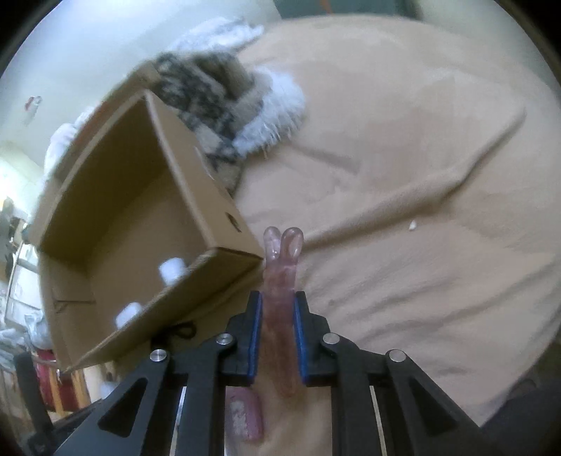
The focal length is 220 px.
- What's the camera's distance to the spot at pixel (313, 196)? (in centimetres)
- 18.2 centimetres
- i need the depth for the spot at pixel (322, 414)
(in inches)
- 3.9 inches
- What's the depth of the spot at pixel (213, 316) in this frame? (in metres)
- 0.165 metres
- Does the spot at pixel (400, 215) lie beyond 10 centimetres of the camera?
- yes
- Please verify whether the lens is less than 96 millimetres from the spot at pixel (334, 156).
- no
